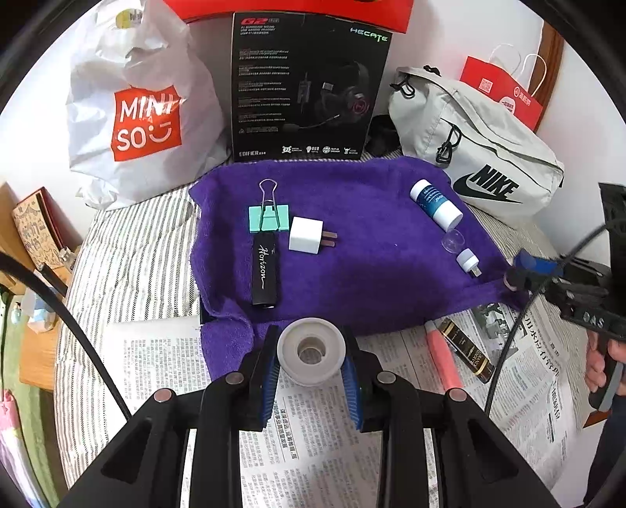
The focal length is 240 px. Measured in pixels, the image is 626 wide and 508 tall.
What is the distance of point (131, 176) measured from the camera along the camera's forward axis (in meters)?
0.216

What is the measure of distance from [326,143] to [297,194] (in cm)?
12.3

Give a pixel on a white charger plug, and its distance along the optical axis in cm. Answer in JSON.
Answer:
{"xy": [307, 240], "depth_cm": 21.8}

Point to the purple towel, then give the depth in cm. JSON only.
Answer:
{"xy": [372, 266], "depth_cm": 23.6}

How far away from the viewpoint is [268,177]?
0.892 feet

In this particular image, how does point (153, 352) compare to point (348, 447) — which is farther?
point (153, 352)

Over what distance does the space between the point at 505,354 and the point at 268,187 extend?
1.128ft

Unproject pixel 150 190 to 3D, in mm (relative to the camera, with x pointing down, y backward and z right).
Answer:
(-107, -252, -209)

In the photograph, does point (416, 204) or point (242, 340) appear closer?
point (242, 340)

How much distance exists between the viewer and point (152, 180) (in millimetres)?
239

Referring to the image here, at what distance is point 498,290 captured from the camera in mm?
203

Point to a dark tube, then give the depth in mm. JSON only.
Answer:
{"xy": [466, 350], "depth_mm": 185}

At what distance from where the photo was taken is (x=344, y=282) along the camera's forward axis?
221mm

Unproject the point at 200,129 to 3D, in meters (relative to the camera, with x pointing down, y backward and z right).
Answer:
(-0.174, -0.234, -0.132)

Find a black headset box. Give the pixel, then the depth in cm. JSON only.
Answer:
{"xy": [309, 82], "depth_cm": 24.7}

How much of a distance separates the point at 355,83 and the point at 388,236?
0.225m

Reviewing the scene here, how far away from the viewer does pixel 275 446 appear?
139 millimetres

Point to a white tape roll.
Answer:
(311, 352)

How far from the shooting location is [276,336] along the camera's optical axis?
0.107m

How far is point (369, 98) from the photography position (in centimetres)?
27.9

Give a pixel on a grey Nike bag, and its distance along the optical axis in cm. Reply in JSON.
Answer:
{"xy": [477, 156], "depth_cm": 27.2}

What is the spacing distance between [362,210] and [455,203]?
146 mm

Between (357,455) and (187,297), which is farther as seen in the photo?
(187,297)
